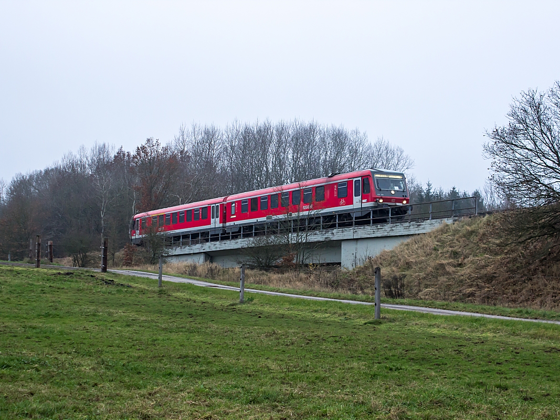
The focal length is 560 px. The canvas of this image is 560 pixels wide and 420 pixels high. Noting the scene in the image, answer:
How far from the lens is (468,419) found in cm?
548

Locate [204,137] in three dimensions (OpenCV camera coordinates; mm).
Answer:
(-10451, -10124, 78485)

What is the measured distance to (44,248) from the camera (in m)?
56.4

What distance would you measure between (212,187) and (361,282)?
4306cm

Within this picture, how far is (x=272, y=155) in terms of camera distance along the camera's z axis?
72.8 m

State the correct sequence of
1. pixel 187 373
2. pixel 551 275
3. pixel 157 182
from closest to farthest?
1. pixel 187 373
2. pixel 551 275
3. pixel 157 182

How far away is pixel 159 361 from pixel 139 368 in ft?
1.73

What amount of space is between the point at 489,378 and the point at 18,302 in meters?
10.9

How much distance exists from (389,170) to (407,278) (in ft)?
26.7

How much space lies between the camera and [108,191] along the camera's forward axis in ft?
240

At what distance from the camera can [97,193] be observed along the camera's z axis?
7434 centimetres

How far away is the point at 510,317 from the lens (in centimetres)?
1561

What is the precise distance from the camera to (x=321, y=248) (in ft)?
118

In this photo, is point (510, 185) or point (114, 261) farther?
point (114, 261)

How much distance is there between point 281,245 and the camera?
3406 cm

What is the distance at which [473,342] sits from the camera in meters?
10.5

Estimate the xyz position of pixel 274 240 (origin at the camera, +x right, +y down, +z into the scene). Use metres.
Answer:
(-0.35, 1.86, 34.25)

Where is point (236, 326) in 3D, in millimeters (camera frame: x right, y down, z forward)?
(-908, 2452, 11889)

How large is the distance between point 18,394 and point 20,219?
5468 cm

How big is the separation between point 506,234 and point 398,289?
223 inches

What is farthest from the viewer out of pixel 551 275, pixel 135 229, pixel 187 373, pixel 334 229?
pixel 135 229

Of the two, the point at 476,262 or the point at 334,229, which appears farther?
the point at 334,229

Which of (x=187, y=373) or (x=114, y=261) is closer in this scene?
(x=187, y=373)
